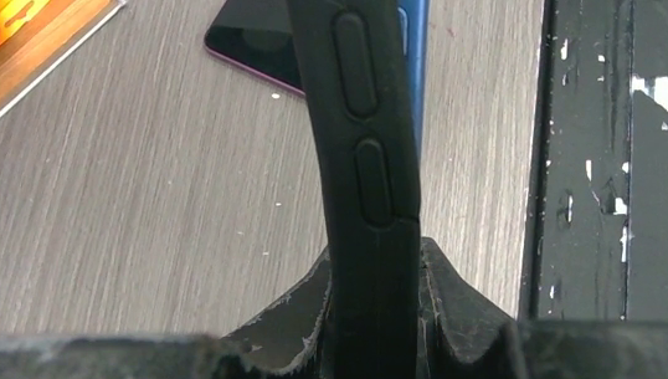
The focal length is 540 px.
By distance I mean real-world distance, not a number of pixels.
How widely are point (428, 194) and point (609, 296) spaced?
141 mm

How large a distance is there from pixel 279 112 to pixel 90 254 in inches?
6.35

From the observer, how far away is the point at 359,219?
0.068 m

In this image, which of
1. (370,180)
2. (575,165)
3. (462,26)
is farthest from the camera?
(462,26)

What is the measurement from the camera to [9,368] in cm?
3.5

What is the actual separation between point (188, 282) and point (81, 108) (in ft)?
0.500

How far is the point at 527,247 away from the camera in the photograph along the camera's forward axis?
0.366 metres

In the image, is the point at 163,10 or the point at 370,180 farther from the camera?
the point at 163,10

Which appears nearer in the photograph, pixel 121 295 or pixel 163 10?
pixel 121 295

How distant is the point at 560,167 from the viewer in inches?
14.54

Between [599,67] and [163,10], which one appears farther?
[163,10]

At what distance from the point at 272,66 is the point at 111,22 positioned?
0.432ft

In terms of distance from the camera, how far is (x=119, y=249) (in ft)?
1.263

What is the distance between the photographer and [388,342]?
75 millimetres

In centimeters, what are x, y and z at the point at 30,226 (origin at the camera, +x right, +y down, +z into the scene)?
(-20.7, 2.5, 39.4)

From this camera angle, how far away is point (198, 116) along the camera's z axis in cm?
40.2

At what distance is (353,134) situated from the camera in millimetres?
62

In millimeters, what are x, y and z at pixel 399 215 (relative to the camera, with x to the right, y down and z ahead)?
(8, 3, 67)

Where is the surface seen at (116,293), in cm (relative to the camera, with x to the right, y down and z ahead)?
(-14.4, 7.0, 37.8)

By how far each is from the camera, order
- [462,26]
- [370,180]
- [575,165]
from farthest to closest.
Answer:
[462,26], [575,165], [370,180]

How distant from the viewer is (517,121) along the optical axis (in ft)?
1.247

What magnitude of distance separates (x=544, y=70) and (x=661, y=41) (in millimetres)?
92

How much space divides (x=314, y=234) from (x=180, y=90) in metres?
0.147
